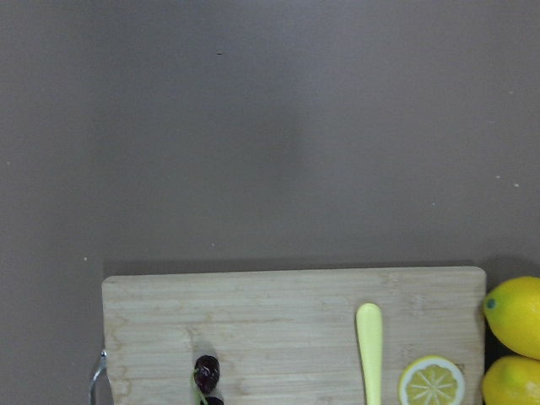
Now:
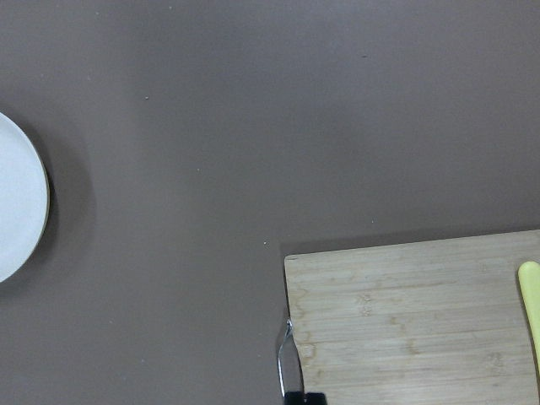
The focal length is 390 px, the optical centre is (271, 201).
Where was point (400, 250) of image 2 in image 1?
[236, 280]
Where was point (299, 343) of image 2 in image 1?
[112, 379]
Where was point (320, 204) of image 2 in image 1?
[155, 220]
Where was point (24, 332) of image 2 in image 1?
out of view
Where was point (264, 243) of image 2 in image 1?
[85, 260]
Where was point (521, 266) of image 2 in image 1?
[361, 307]
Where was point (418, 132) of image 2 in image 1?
[272, 148]
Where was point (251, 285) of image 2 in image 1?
[66, 307]
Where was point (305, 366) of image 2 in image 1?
[117, 404]
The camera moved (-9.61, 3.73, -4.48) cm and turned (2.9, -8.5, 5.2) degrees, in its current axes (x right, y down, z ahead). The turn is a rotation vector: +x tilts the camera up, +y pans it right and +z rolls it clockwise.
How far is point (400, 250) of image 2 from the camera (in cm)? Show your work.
Same point in image 1: (236, 280)
Lens distortion: small
With the camera's turn undone = (236, 280) rotated by (-2.9, 8.5, -5.2) degrees = (302, 301)
Shift in x = 302 - 400 = -98 px
Pixels from centre = 302 - 271 = 31 px
Depth = (focal length * move right - pixels from centre * move ahead) / shift = (390 * (-9.61) - 31 * (-4.48)) / (-98) = (-3747.9 - (-138.88)) / (-98) = -3609.02 / (-98) = 36.8 cm
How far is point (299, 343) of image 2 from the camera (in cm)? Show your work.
Same point in image 1: (112, 379)
Lens distortion: small
With the camera's turn undone = (112, 379) rotated by (-2.9, 8.5, -5.2) degrees = (190, 406)
Shift in x = 190 - 299 = -109 px
Pixels from centre = 190 - 271 = -81 px
Depth = (focal length * move right - pixels from centre * move ahead) / shift = (390 * (-9.61) - (-81) * (-4.48)) / (-109) = (-3747.9 - 362.88) / (-109) = -4110.78 / (-109) = 37.7 cm
